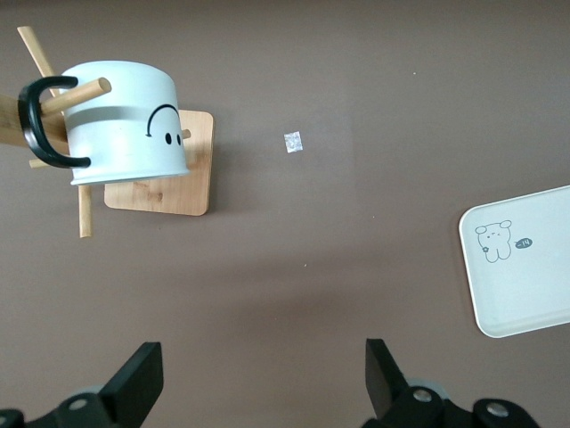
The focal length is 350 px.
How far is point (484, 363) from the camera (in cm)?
57.0
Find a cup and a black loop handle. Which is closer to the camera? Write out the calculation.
Cup: pixel (123, 133), depth: about 25.8 cm
Black loop handle: pixel (28, 100), depth: about 21.9 cm
Depths: 21.9 < 25.8
Answer: black loop handle
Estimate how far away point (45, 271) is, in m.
0.557
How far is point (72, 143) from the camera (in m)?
0.260
